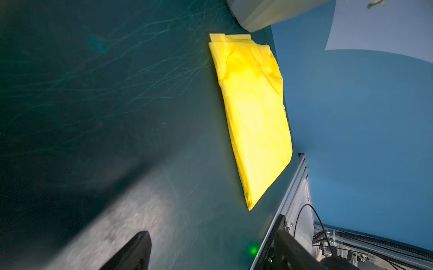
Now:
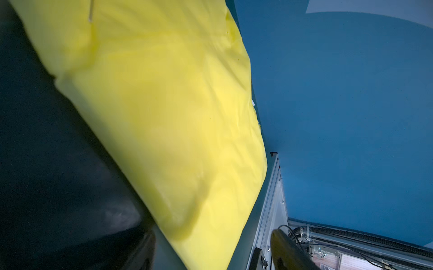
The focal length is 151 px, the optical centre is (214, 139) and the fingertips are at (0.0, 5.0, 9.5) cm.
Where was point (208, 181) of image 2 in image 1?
[256, 136]
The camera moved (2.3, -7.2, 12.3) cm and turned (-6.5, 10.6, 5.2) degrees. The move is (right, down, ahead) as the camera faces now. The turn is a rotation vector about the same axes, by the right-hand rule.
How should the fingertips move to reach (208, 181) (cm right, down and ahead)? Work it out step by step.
In image 1: (256, 136)
Lens distortion: small
Corrected for the turn = (256, 136) rotated by (6.5, -10.6, -5.2) degrees = (226, 117)
Shift in y = 117 - 181 = -64 px
Pixels from centre = 117 - 139 = -22 px
Depth = (focal length * move down - pixels from centre * move ahead) / shift = (151 * (-7.2) - (-22) * 12.3) / (-64) = (-1087.2 - (-270.6)) / (-64) = -816.6 / (-64) = 12.8 cm
Right of the camera ≈ -0.5 cm
Down from the camera ≈ 3.3 cm
Offset = (right, down, depth) - fingertips = (-0.5, 3.3, 12.8) - (0.0, 5.0, 9.5) = (-0.5, -1.7, 3.3) cm
Would the fingertips close on that exact spot? no
